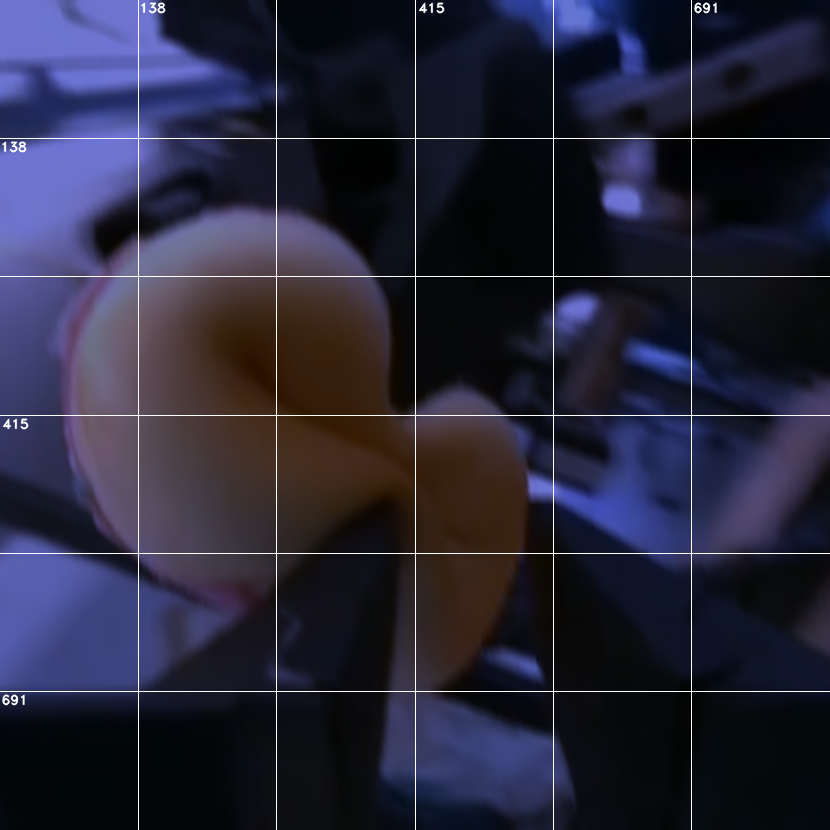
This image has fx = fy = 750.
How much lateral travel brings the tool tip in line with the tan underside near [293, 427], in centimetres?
left 2.5 cm

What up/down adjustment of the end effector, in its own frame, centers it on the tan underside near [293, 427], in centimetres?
up 1.8 cm

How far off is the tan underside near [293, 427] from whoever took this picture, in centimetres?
10.1 cm

